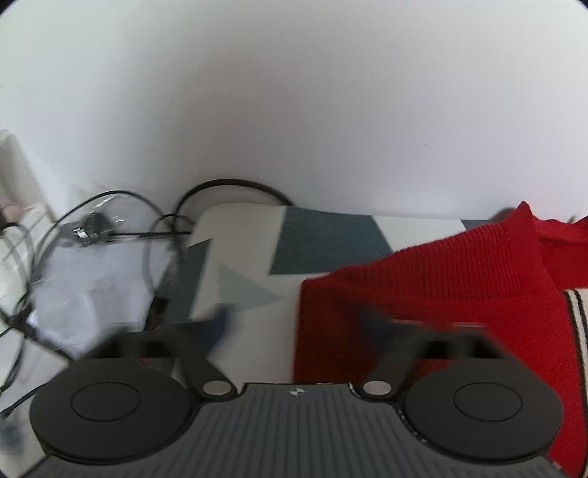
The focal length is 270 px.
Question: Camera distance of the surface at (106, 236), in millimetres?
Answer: ~282 millimetres

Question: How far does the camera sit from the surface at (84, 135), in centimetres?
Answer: ~26.2 centimetres

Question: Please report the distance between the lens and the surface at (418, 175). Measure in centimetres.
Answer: ~26.3 centimetres

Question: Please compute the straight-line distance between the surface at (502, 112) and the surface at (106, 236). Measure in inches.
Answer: ~18.1 inches

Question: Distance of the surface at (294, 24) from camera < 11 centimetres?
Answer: no

